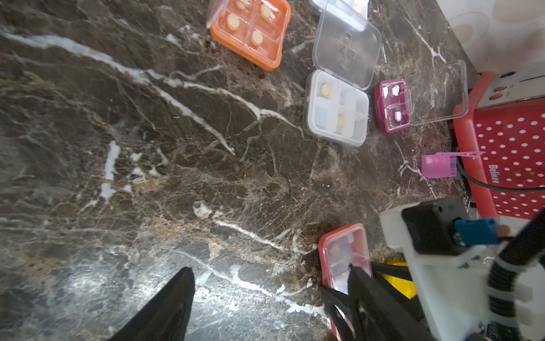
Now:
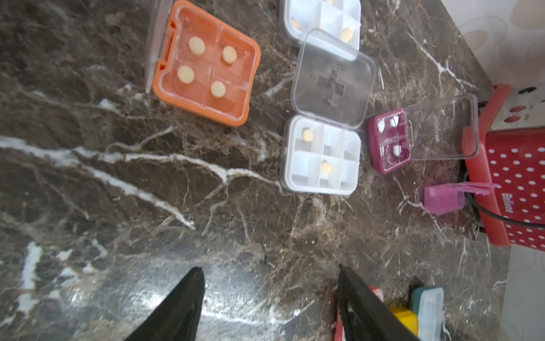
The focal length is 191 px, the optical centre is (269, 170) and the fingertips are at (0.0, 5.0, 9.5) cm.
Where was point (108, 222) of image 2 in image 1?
[169, 136]
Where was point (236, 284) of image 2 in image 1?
[266, 210]
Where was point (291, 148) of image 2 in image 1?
[313, 96]
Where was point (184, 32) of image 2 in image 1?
out of view
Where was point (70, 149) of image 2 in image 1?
[143, 69]
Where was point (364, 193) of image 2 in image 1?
[371, 151]
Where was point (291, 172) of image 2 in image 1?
[313, 117]
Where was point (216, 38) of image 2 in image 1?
out of view
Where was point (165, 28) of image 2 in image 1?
out of view
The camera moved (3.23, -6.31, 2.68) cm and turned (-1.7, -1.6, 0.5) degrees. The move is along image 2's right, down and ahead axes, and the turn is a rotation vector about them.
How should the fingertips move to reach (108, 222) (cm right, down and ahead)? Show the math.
In image 1: (169, 136)
Lens distortion: small
Corrected for the turn = (169, 136) rotated by (1.7, 1.6, -0.5) degrees = (175, 131)
Shift in y = 131 - 222 = -91 px
Pixels from centre = 131 - 170 = -39 px
Depth = (focal length × move down - pixels from centre × move ahead) / shift = (191 × (-6.31) - (-39) × 2.68) / (-91) = (-1205.21 - (-104.52)) / (-91) = -1100.69 / (-91) = 12.1 cm
Right of the camera ≈ -10.2 cm
Down from the camera ≈ 3.1 cm
From the fingertips = (right, down, depth) - fingertips = (-10.2, 3.1, 12.1) - (0.0, 5.0, 9.5) = (-10.2, -1.9, 2.6) cm
If I closed now, would that point be between the fingertips? no
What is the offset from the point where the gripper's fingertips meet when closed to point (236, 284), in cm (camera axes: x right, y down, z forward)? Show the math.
In image 1: (266, 210)
Lens distortion: small
Corrected for the turn = (266, 210) rotated by (1.7, 1.6, -0.5) degrees = (272, 204)
Shift in y = 204 - 284 = -80 px
Pixels from centre = 204 - 170 = 34 px
Depth = (focal length × move down - pixels from centre × move ahead) / shift = (191 × (-6.31) - 34 × 2.68) / (-80) = (-1205.21 - 91.12) / (-80) = -1296.33 / (-80) = 16.2 cm
Right of the camera ≈ -2.8 cm
Down from the camera ≈ 9.0 cm
From the fingertips = (right, down, depth) - fingertips = (-2.8, 9.0, 16.2) - (0.0, 5.0, 9.5) = (-2.8, 4.0, 6.7) cm
If I closed now, would that point be between the fingertips? no
